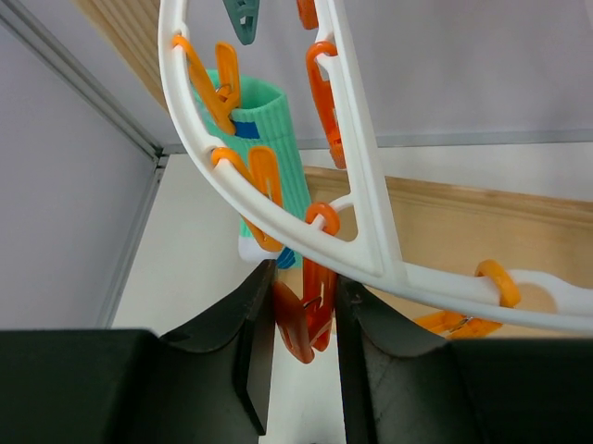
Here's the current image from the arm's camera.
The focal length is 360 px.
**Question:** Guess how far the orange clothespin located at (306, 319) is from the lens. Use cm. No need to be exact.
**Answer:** 14cm

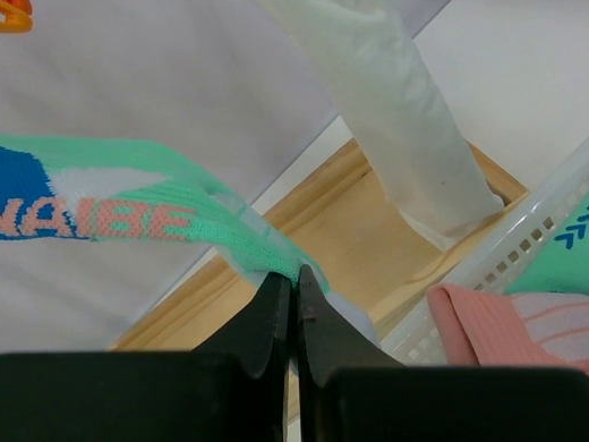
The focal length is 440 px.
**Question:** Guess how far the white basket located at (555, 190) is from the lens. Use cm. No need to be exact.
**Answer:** 29cm

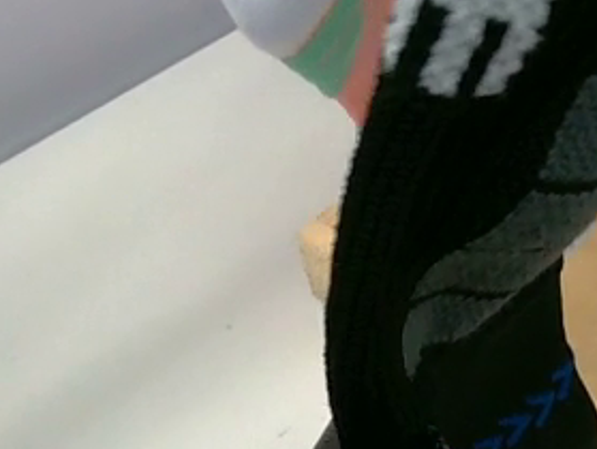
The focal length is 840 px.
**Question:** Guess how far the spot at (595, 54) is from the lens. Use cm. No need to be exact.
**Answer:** 7cm

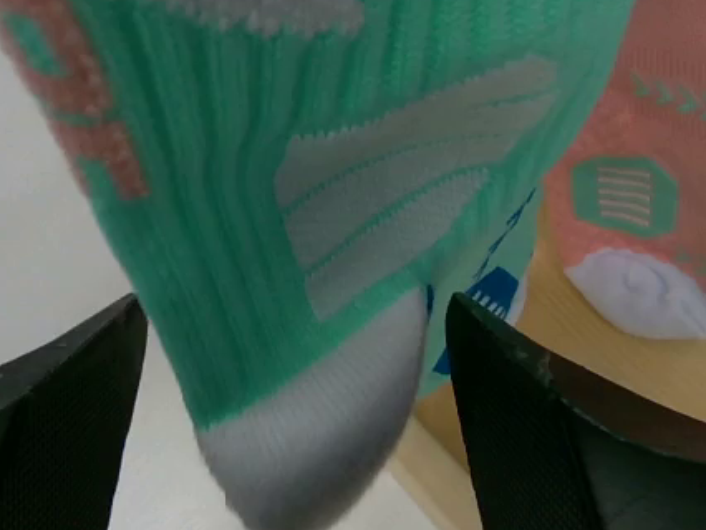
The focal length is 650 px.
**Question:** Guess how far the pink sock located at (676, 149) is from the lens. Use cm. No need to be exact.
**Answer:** 23cm

